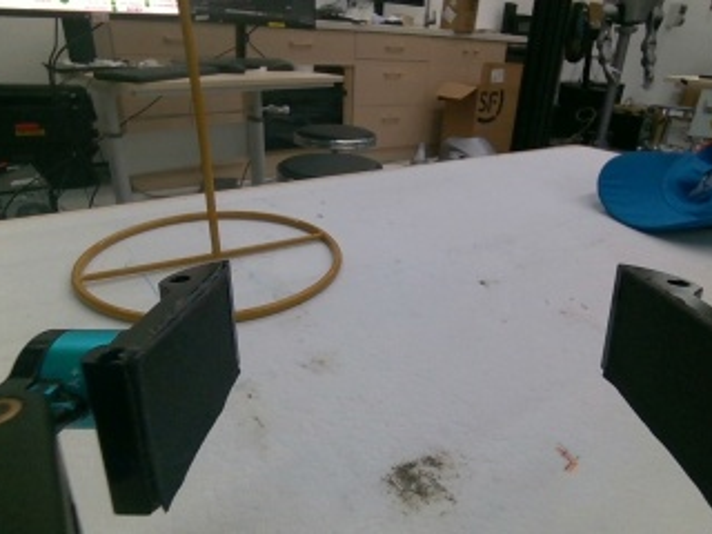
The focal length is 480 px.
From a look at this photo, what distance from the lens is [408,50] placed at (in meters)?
2.96

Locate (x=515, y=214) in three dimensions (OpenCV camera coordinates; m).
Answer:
(0.140, -0.046, 0.418)

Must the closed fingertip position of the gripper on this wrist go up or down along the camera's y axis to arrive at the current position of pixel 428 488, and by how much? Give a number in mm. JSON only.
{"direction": "down", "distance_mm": 67}

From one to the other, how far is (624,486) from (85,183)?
287.6 centimetres

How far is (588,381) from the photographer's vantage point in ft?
0.70

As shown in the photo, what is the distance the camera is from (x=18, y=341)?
0.23m

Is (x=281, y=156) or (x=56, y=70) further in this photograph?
(x=281, y=156)

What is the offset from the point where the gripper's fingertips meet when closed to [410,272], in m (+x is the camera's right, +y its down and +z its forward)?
(0.021, -0.004, 0.195)

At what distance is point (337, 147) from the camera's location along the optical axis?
5.871 feet

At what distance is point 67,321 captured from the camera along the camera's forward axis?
0.801 ft

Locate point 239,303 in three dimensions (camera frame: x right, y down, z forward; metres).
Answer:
(-0.064, 0.020, 0.267)

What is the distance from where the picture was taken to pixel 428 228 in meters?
0.38

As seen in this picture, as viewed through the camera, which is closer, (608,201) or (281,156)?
(608,201)

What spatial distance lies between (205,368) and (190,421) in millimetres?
10

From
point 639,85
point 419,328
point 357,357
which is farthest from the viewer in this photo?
point 639,85

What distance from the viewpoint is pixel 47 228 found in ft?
1.16

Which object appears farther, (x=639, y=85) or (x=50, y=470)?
(x=639, y=85)

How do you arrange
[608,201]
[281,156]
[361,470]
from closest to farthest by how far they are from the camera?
1. [361,470]
2. [608,201]
3. [281,156]

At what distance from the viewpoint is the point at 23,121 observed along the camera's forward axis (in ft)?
7.61

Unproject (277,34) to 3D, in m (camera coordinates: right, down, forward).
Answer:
(-0.408, -1.209, 2.518)

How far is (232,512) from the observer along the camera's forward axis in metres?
0.15

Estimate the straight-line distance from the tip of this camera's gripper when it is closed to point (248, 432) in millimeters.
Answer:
103

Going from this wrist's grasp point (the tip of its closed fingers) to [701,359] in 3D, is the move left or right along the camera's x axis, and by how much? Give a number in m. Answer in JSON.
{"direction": "right", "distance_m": 0.041}

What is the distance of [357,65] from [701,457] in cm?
300.5

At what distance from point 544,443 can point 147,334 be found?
0.16 metres

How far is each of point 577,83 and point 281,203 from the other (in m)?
3.73

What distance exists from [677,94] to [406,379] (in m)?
4.16
